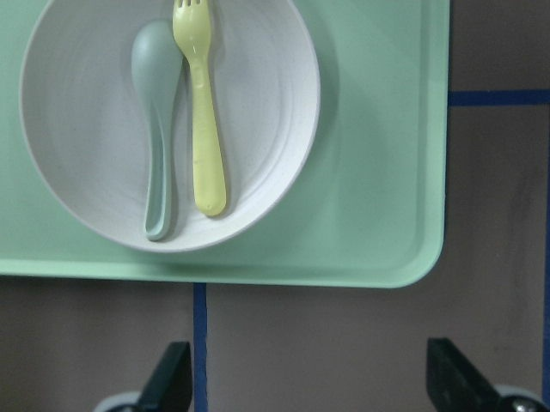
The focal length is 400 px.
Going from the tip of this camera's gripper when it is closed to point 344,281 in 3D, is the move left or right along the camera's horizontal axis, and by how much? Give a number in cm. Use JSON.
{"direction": "right", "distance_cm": 3.4}

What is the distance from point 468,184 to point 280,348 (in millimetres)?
171

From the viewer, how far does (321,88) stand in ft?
0.897

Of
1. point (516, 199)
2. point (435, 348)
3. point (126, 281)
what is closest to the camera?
point (435, 348)

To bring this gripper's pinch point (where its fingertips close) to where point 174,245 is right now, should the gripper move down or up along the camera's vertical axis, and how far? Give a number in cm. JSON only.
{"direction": "up", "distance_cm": 3.2}

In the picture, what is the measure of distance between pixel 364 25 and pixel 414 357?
0.230 m

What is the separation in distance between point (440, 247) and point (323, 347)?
10.5 cm

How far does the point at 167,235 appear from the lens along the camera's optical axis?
27.1 centimetres

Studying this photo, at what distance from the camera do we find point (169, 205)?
27.2cm

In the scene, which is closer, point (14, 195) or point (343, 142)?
point (343, 142)

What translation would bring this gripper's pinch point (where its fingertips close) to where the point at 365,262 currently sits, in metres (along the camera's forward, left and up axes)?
(0.113, -0.049, 0.020)

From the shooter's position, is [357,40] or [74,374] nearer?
[357,40]

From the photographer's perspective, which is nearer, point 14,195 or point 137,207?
point 137,207

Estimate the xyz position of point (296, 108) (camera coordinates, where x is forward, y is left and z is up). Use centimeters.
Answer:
(26.0, -1.3, 6.5)

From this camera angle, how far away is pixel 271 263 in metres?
0.280

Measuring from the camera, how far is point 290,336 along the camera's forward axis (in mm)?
281

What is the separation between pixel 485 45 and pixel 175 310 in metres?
0.279

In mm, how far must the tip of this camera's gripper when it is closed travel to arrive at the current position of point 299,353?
129

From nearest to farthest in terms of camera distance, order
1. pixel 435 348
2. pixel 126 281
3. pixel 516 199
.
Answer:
pixel 435 348 → pixel 516 199 → pixel 126 281

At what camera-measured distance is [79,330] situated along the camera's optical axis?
11.53 inches

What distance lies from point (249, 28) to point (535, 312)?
0.890 feet

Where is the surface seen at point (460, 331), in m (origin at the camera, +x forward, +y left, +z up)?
(0.272, -0.125, -0.085)

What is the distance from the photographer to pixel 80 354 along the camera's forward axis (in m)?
0.294

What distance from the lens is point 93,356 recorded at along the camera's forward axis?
293 millimetres

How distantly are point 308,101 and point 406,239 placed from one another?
0.373ft

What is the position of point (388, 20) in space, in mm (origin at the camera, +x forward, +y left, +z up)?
(268, -76, 126)

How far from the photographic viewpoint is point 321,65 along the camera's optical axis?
0.272 metres
